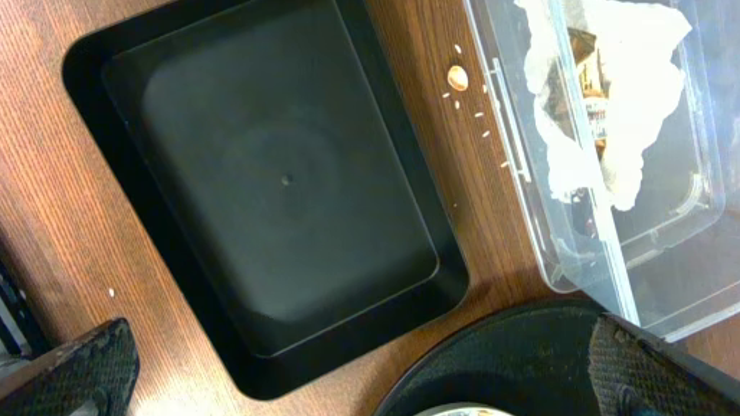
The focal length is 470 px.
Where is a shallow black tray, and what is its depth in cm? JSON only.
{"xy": [232, 89], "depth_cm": 32.8}
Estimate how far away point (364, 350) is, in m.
0.358
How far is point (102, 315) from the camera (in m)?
0.335
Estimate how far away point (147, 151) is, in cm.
32.4
